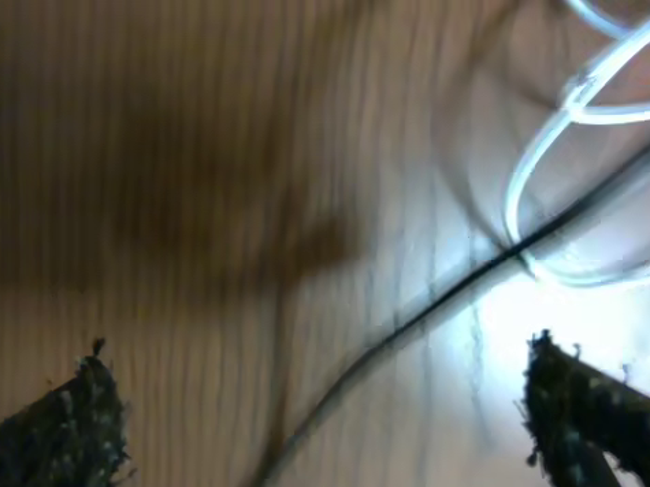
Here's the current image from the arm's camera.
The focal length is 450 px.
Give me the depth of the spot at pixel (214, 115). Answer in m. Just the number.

0.122

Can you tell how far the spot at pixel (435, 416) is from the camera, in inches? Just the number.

6.0

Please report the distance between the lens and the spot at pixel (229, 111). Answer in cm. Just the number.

12.2

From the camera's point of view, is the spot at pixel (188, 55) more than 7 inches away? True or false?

False.

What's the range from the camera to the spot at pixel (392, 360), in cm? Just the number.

14.6

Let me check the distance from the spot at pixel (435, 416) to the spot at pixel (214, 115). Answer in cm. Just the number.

12.1

